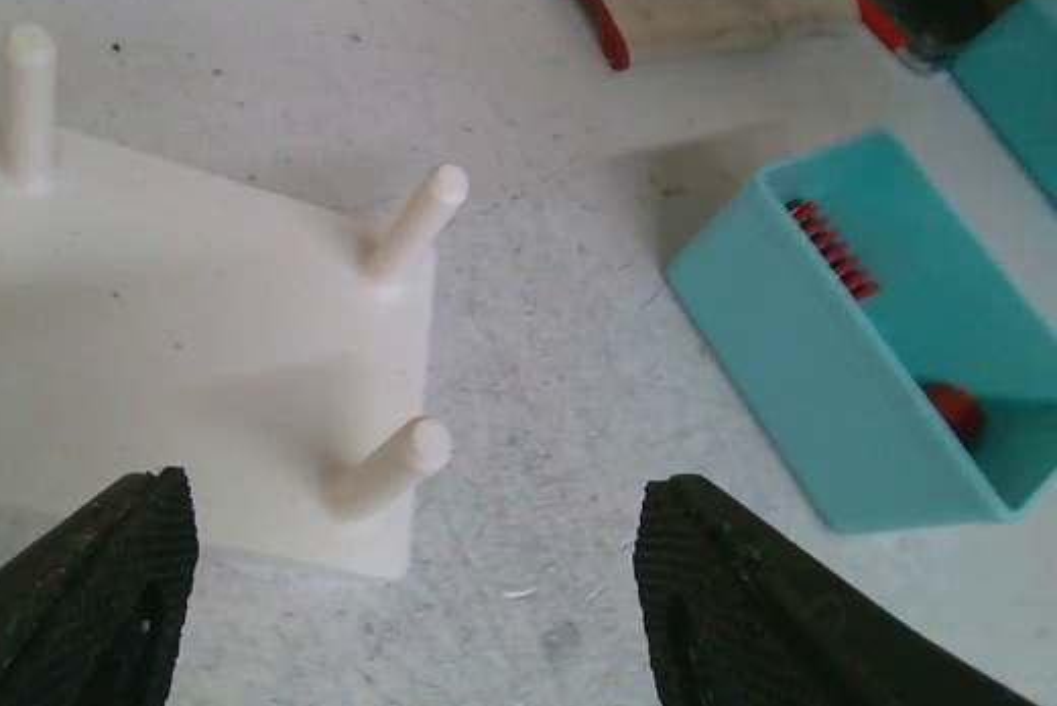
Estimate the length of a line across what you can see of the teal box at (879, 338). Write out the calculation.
True size ≈ 14.2 cm
Endpoints: (767, 169), (1000, 519)
Apparent size = √((1000 − 767)² + (519 − 169)²) = 420 px
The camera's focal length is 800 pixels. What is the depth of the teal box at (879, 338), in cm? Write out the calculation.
Depth = focal length × true size / apparent size = 800 × 14.2 / 420 = 27.0 cm
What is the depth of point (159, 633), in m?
0.084
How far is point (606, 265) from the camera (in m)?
0.344
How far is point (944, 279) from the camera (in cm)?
34.5
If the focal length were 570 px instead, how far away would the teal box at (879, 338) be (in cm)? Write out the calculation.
Depth = focal length × true size / apparent size = 570 × 14.2 / 420 = 19.3 cm
